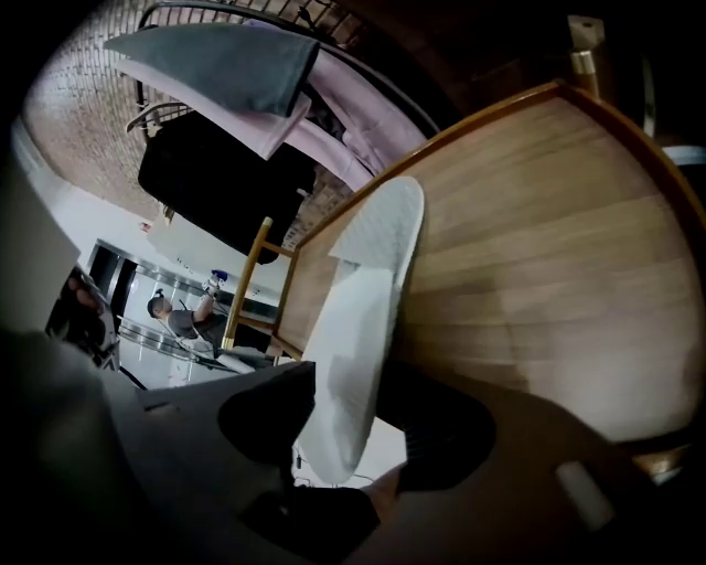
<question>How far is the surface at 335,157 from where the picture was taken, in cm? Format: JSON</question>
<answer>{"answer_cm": 34.6}</answer>
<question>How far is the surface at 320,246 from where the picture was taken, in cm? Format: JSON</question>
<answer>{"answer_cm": 36.9}</answer>
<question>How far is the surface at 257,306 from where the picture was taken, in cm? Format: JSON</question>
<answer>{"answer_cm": 219.6}</answer>
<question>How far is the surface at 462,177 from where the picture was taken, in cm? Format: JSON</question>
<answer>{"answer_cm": 12.4}</answer>
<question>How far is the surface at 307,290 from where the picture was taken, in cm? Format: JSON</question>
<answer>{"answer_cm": 35.4}</answer>
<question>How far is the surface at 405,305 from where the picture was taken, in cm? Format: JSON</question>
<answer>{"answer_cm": 13.5}</answer>
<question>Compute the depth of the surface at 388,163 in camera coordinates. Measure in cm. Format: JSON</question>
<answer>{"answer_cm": 29.4}</answer>
